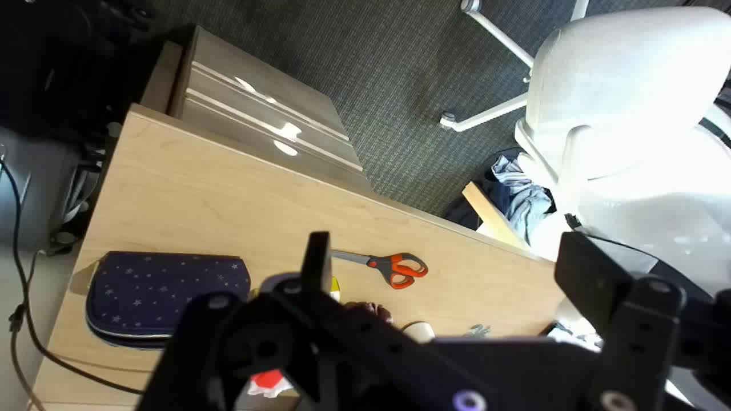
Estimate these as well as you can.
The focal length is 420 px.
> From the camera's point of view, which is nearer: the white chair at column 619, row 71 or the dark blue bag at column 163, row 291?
Of the white chair at column 619, row 71 and the dark blue bag at column 163, row 291, nearest the camera position is the dark blue bag.
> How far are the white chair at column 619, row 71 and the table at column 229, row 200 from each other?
The table at column 229, row 200 lies at a distance from the white chair at column 619, row 71 of about 914 millimeters.
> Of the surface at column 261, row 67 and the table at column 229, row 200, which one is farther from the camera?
As for the table at column 229, row 200 and the surface at column 261, row 67, the farther away is the surface at column 261, row 67.
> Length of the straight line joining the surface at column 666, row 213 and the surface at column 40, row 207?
The distance from the surface at column 666, row 213 to the surface at column 40, row 207 is 1550 millimeters.
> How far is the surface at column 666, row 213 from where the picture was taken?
The image puts the surface at column 666, row 213 at a depth of 977 millimeters.
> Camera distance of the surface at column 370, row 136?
The depth of the surface at column 370, row 136 is 1456 millimeters.
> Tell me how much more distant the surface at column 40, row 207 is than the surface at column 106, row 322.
The extra depth of the surface at column 40, row 207 over the surface at column 106, row 322 is 603 millimeters.
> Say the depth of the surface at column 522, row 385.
The depth at the surface at column 522, row 385 is 83 millimeters.
